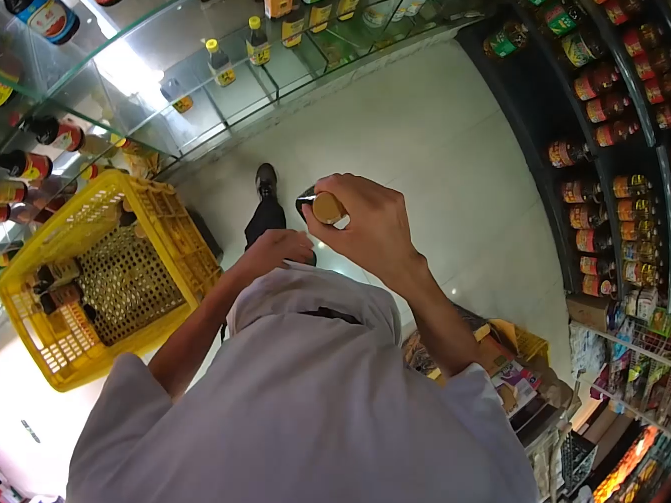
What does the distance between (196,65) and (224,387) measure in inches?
40.36

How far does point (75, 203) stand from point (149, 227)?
0.723ft

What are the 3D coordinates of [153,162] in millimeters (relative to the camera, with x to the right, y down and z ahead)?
(-669, -327, 957)

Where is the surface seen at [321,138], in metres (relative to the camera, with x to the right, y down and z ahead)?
(-0.055, -0.554, 1.440)

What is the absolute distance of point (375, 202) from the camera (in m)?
0.268

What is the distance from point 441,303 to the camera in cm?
33.8

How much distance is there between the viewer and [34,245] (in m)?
0.479

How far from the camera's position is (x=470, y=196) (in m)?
1.467

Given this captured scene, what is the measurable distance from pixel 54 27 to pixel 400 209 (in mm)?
522

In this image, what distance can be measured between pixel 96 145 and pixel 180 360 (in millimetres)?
705

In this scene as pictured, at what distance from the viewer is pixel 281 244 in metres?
0.486

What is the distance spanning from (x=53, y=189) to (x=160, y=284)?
1.511ft

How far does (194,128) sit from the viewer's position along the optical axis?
1051mm

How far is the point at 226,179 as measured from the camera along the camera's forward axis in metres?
1.377

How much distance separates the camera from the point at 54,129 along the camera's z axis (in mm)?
398

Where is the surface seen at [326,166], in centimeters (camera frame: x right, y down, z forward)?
(-4.0, -41.2, 146.3)

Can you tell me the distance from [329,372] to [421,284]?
13.2 centimetres

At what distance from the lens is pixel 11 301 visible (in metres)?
0.472
